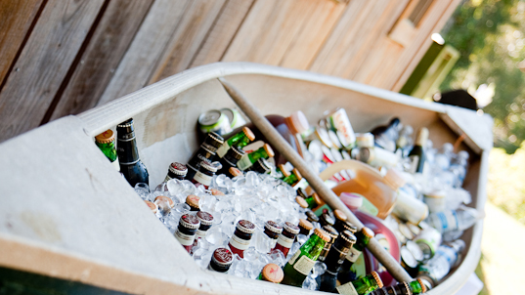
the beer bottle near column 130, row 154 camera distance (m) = 1.064
